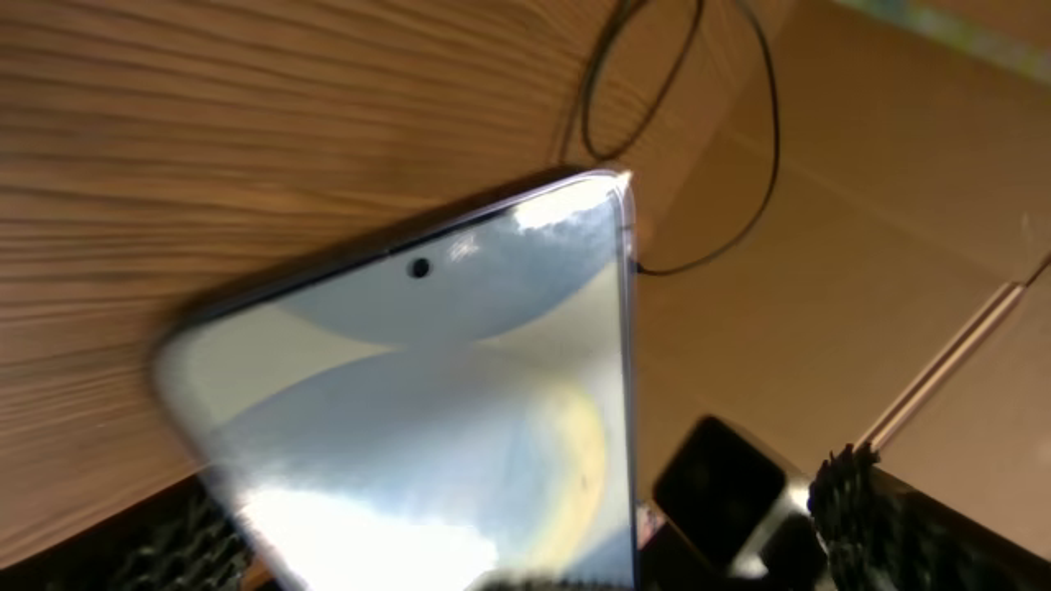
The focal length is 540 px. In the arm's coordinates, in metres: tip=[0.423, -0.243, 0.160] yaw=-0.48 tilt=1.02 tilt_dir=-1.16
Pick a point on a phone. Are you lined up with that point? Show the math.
Phone: at (396, 391)
Where the gripper would land, going straight down: (491, 459)
Gap right in the image: about -0.005 m
Gap up in the image: about 0.020 m
Image right, in the arm's axes = (cos(yaw), sin(yaw)) = (cos(-0.48), sin(-0.48)) = (0.887, -0.462)
Image up, in the arm's axes = (-sin(yaw), cos(yaw)) = (0.462, 0.887)
Move = gap right * image right + gap up * image up = -0.005 * (0.887, -0.462) + 0.020 * (0.462, 0.887) = (0.005, 0.020) m
Target = tip + move = (0.423, -0.243) + (0.005, 0.020) = (0.428, -0.223) m
Distance to move = sqrt(0.005^2 + 0.020^2) = 0.021 m
Lined up (within 0.02 m)? 0.021 >= 0.02, so no
